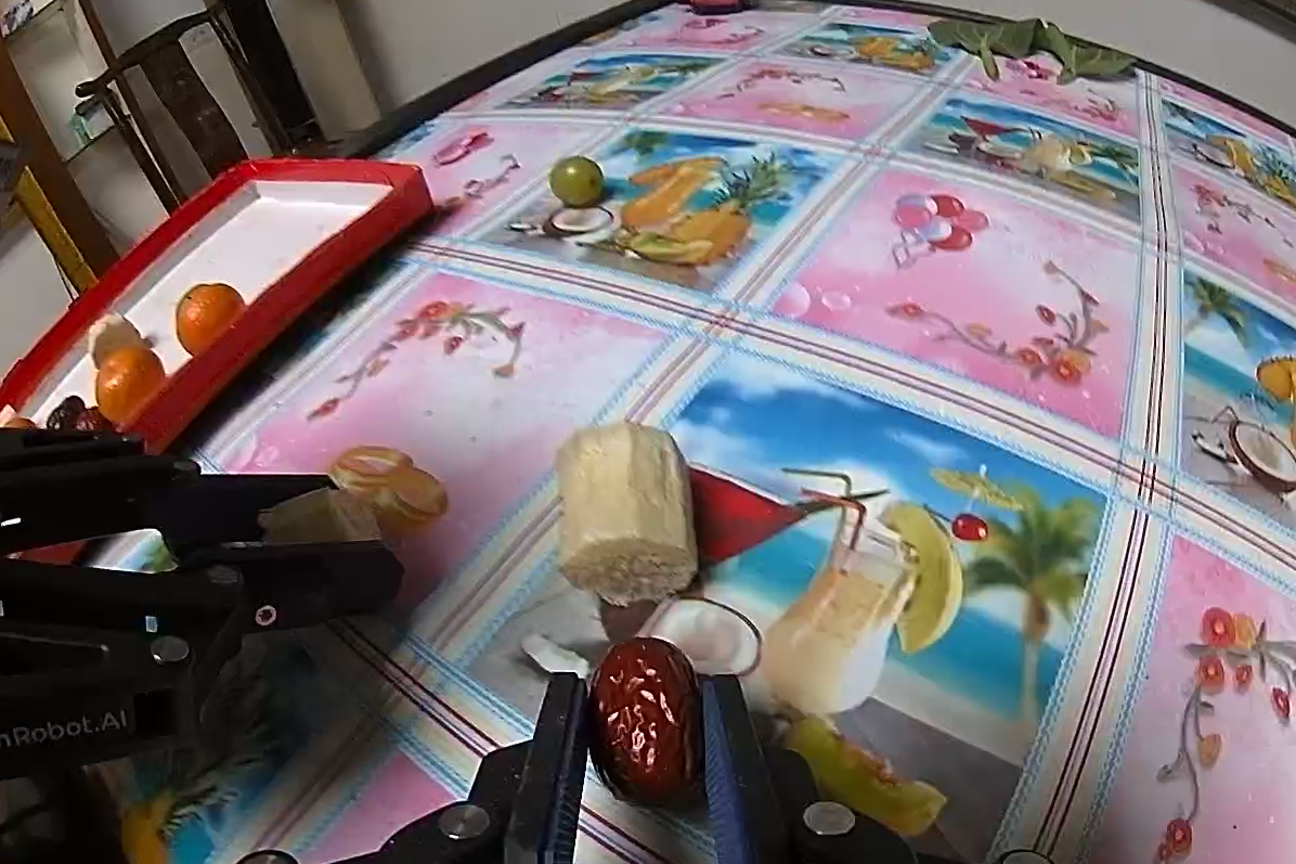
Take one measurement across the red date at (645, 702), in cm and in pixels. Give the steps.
Physical span ≈ 3.3 cm
Opposite edges: (644, 635), (648, 806)
Span in pixels = √((648 - 644)² + (806 - 635)²) = 171 px
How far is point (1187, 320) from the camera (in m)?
0.185
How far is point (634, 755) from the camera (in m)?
0.114
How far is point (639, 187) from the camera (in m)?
0.287
